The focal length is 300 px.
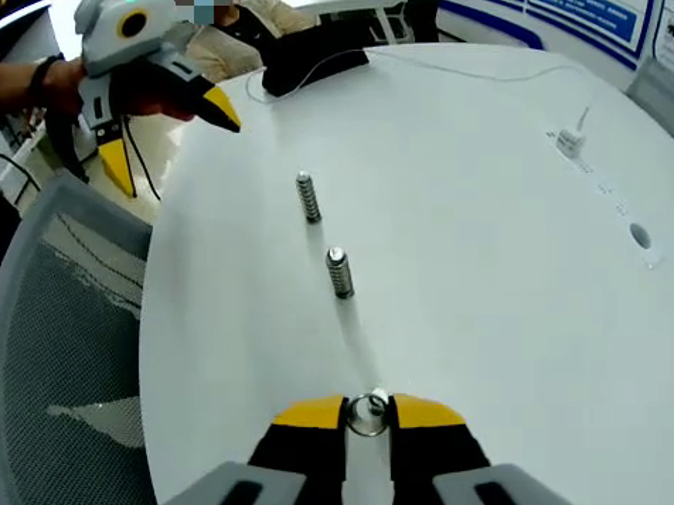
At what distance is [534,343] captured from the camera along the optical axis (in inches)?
7.77

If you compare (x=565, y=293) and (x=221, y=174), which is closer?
(x=565, y=293)

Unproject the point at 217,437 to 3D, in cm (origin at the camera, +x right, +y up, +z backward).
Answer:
(-9.9, -14.5, -19.0)

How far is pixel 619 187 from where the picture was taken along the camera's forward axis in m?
0.28

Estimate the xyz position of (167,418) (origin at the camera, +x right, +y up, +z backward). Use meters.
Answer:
(-0.152, -0.141, -0.200)

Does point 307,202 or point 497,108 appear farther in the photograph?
point 497,108

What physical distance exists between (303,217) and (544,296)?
24.8cm

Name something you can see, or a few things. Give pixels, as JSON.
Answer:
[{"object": "small spring", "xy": [367, 413]}]

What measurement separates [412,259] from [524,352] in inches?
5.06

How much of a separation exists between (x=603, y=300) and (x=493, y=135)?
0.27 metres

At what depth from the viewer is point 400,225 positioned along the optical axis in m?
0.28

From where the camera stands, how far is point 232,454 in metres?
0.18

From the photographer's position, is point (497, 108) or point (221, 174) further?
point (497, 108)

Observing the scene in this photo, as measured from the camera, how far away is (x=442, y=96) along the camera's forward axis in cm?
43.2

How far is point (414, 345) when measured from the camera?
0.22 m

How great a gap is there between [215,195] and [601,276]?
45.3cm

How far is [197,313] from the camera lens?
0.26m

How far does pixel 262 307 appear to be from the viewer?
252 mm
